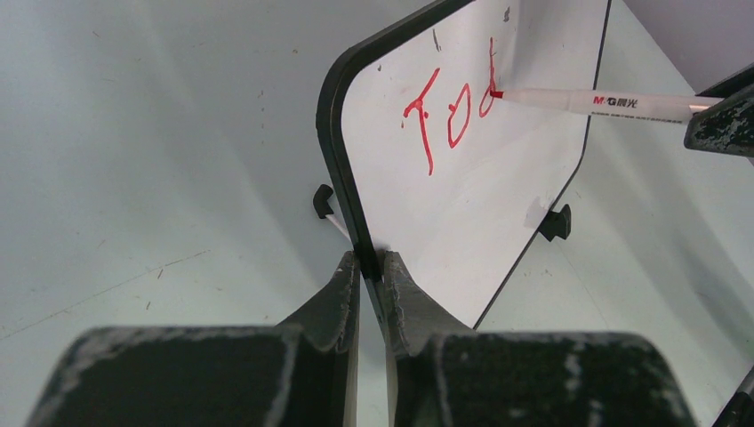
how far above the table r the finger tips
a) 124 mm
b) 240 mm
a
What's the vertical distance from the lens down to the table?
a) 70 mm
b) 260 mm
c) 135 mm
b
